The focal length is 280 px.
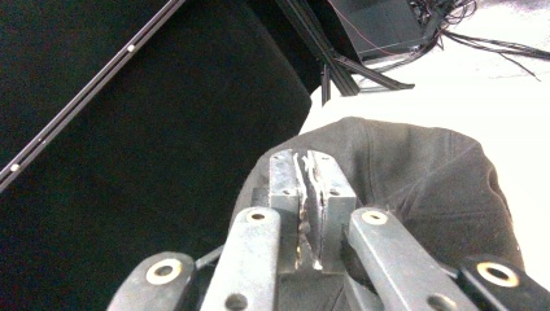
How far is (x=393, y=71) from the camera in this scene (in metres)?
1.62

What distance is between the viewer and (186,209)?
1.31 meters

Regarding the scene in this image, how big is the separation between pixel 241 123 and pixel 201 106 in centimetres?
22.8

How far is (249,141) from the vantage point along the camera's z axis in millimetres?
1473

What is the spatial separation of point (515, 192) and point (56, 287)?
1400 mm

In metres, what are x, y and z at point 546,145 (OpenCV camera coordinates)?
(0.345, -0.012, 0.356)

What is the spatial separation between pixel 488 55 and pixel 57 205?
6.195 ft

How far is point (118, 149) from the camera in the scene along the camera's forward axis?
1.12m

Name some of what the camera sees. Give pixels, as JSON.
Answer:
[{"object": "cap", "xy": [420, 175]}]

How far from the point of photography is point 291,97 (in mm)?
1614

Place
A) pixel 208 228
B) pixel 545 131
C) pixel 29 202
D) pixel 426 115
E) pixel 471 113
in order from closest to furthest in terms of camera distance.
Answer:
pixel 545 131
pixel 471 113
pixel 426 115
pixel 29 202
pixel 208 228

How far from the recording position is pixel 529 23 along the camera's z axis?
1212 mm

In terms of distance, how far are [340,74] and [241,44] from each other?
1.967 ft

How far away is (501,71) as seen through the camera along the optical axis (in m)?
1.17

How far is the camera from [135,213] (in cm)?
118.4

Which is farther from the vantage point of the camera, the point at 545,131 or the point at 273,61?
the point at 273,61

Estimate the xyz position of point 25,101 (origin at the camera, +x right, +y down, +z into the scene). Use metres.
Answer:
(-0.825, -0.177, 0.927)

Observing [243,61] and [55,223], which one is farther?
[243,61]
